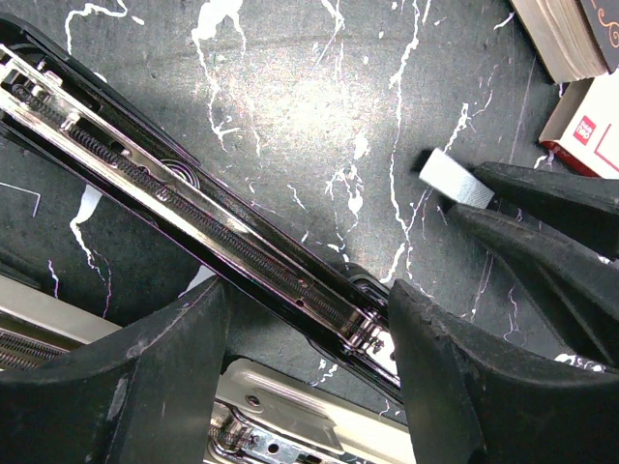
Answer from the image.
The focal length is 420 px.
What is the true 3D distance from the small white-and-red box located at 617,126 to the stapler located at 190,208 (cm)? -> 17.9
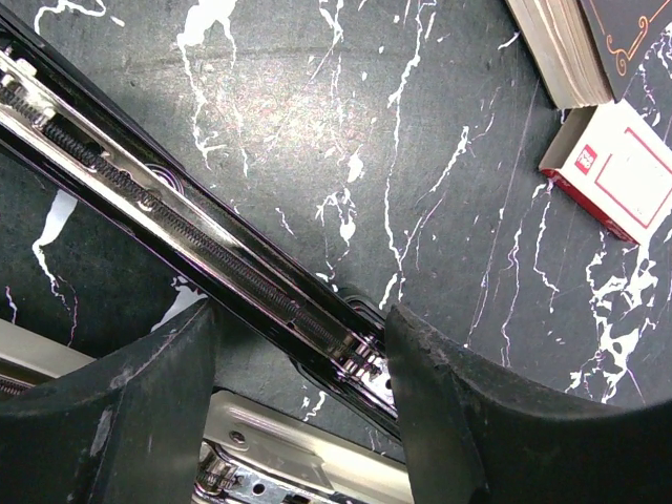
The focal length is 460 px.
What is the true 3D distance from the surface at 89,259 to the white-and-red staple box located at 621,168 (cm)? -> 20.7
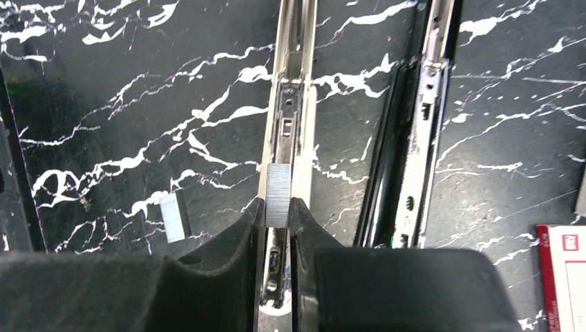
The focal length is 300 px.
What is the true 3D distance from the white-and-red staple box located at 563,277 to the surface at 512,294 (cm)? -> 2.9
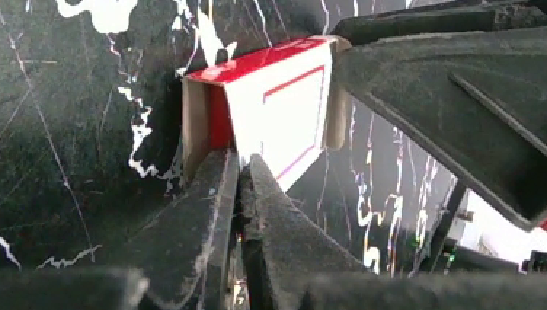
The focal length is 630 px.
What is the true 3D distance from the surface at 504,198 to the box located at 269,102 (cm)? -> 9.1
